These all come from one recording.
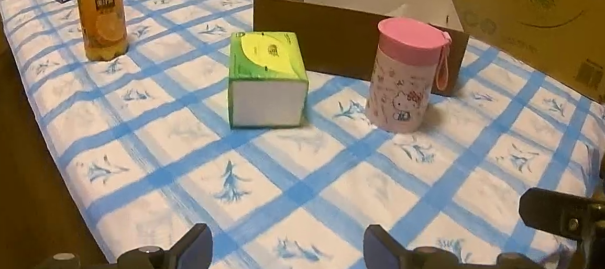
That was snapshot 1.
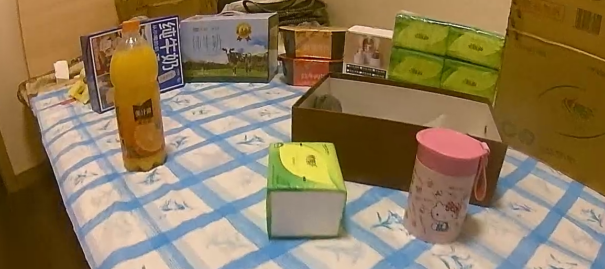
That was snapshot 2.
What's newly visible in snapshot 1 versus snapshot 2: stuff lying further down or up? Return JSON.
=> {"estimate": "down"}
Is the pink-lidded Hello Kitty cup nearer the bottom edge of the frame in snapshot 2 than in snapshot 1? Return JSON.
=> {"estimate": "yes"}
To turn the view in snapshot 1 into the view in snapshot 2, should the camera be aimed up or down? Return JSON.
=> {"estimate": "up"}
